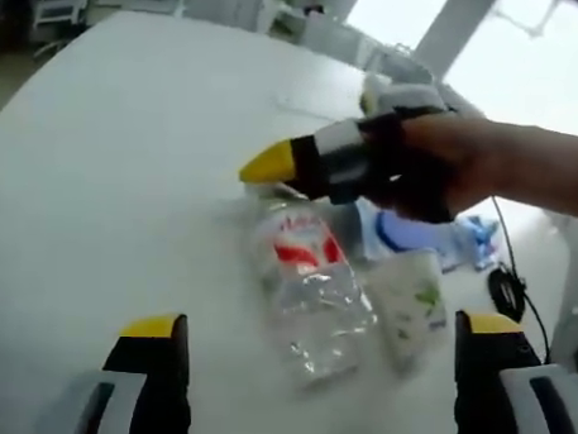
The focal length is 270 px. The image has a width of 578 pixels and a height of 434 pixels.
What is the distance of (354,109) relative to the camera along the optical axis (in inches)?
22.86

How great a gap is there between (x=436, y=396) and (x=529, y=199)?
0.618 feet

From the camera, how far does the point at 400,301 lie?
7.25 inches

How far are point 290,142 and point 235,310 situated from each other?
0.13 meters

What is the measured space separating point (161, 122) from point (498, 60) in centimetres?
294.8

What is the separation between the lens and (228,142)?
30.4 cm

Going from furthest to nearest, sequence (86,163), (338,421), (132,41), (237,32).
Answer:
(237,32)
(132,41)
(86,163)
(338,421)

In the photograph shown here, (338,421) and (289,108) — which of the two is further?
(289,108)

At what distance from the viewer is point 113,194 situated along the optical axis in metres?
0.20

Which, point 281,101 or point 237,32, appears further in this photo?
point 237,32

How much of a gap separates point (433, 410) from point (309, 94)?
22.29 inches

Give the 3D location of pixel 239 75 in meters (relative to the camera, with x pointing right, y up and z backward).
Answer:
(-0.100, 0.269, -0.459)

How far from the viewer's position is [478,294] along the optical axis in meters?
0.30

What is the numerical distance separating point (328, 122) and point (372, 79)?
0.25m

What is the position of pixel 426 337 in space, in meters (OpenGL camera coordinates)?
(0.099, -0.091, -0.166)

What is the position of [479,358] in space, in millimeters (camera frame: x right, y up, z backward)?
(61, -49, -63)

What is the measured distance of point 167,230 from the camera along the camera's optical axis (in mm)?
199

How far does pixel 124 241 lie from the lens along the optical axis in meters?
0.18

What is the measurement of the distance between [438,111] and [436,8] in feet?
11.50

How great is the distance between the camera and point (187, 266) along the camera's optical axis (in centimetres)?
18.7

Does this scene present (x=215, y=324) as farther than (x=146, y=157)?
No

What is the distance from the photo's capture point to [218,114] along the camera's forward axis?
1.102 feet

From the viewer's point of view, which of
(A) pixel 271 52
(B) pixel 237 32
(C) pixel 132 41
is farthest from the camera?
(B) pixel 237 32
